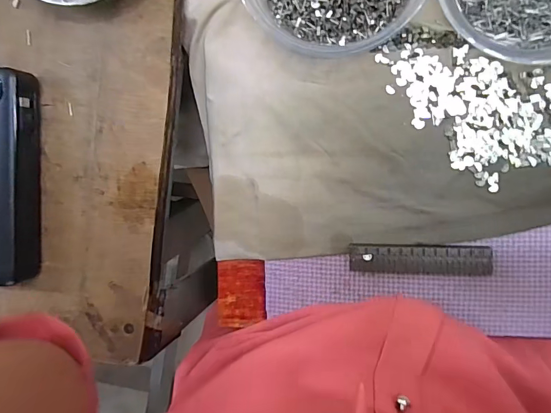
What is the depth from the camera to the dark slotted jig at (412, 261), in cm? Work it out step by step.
Opposite edges: (348, 260), (492, 260)
Actual size across the line of sight ≈ 10.2 cm
Size in the image = 492 - 348 = 144 px
Focal length ≈ 390 px
Depth = focal length · actual size / size in the image = 390 · 10.2 / 144 = 27.6 cm
